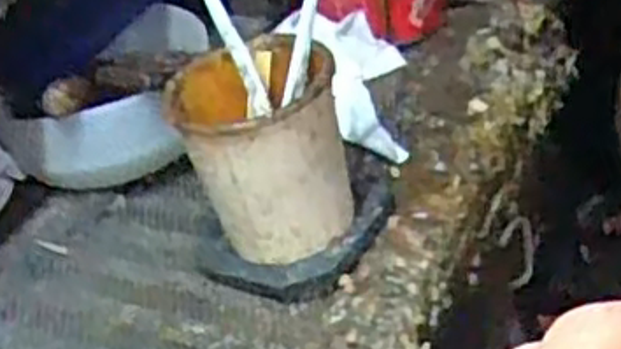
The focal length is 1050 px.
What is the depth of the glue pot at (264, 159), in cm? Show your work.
Opposite edges: (223, 49), (289, 264)
Physical size ≈ 12.8 cm
Apparent size = √((289 - 223)² + (264 - 49)²) = 225 px
Depth = focal length × physical size / apparent size = 1050 × 12.8 / 225 = 59.7 cm
